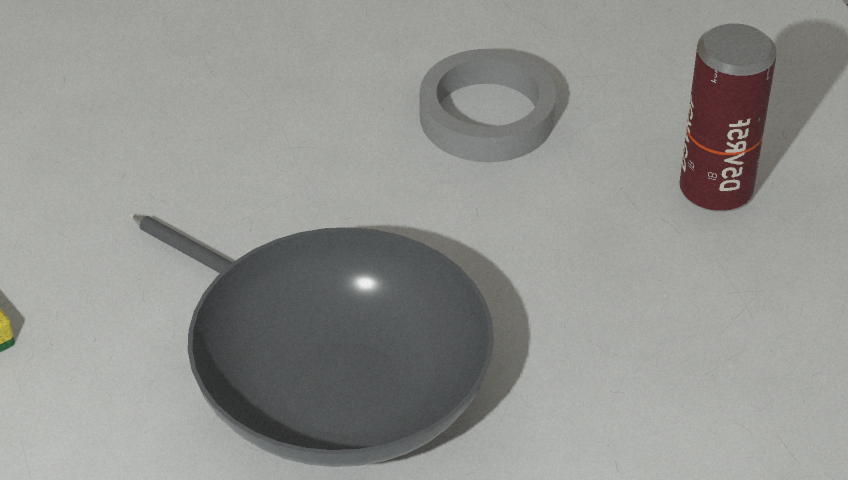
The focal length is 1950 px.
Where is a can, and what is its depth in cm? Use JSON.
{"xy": [727, 116], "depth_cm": 131.3}
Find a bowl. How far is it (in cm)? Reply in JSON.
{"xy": [340, 345], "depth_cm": 128.4}
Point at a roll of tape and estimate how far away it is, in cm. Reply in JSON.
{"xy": [487, 137], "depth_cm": 140.1}
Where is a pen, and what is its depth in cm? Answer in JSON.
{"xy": [182, 243], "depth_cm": 134.3}
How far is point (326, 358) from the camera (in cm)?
127.6
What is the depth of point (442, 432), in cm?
123.7
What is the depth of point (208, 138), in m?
1.435
